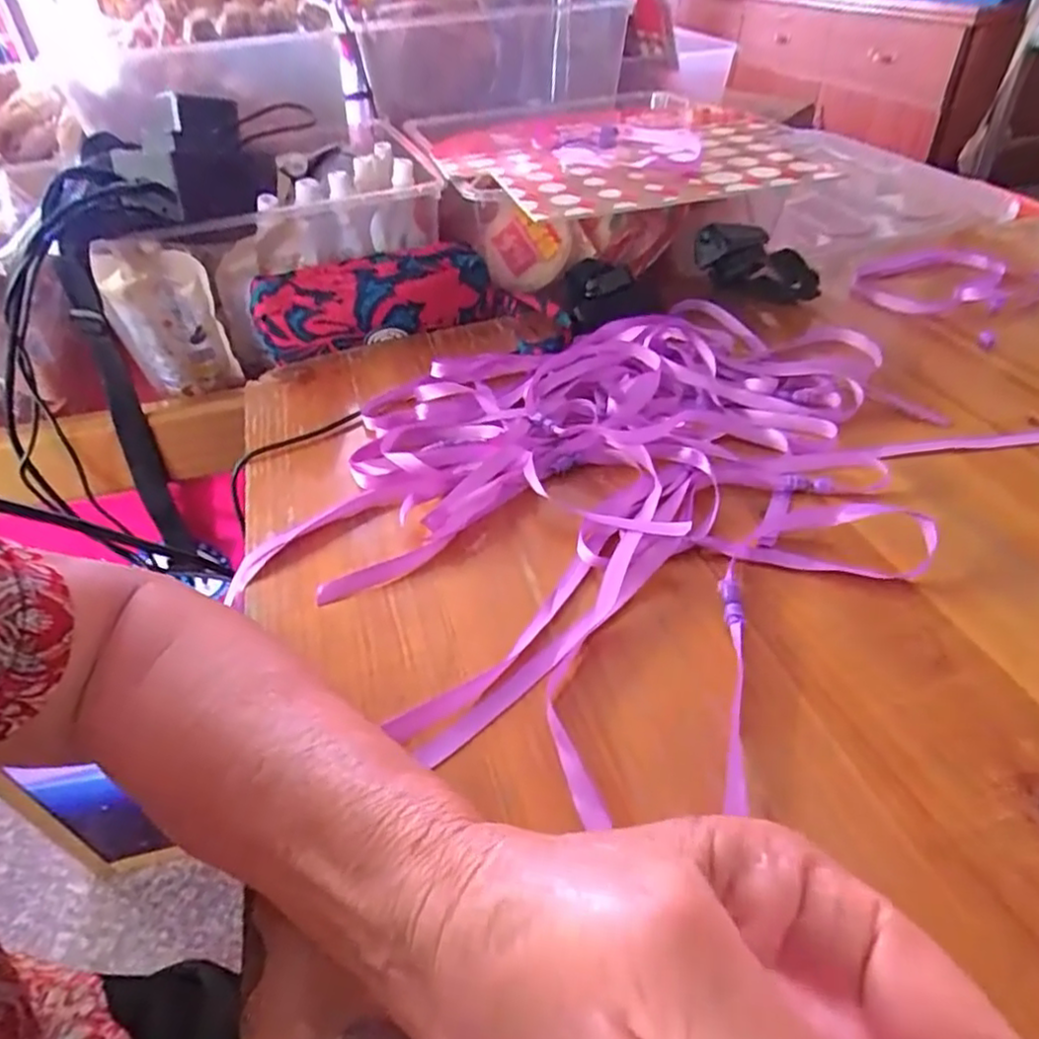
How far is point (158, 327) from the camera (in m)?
0.528
